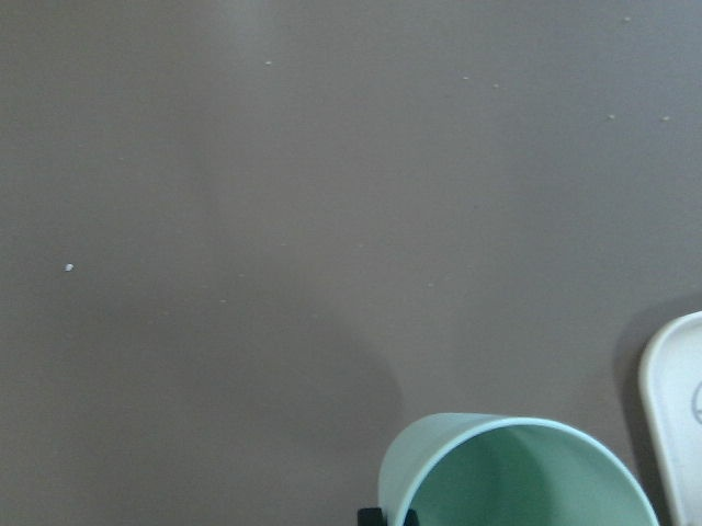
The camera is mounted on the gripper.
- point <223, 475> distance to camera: 25.6 centimeters.
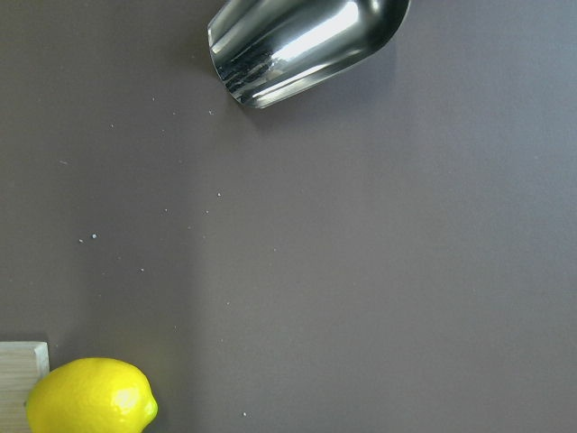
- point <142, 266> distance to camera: 33.2 centimeters.
